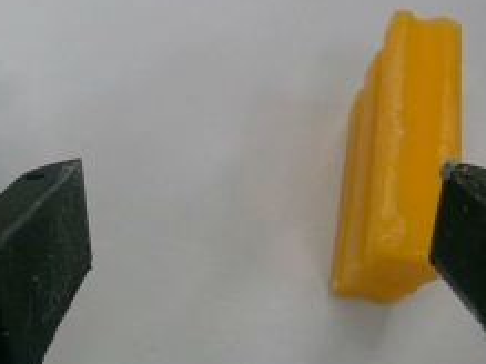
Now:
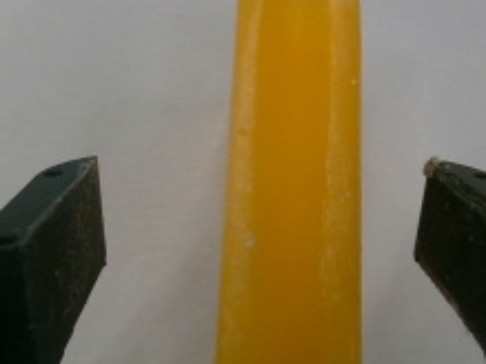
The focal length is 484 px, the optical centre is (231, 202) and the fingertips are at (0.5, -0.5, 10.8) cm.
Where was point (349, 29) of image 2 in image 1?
[456, 47]
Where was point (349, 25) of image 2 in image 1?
[456, 45]
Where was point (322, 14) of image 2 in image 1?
[441, 39]
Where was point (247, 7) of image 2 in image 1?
[396, 31]
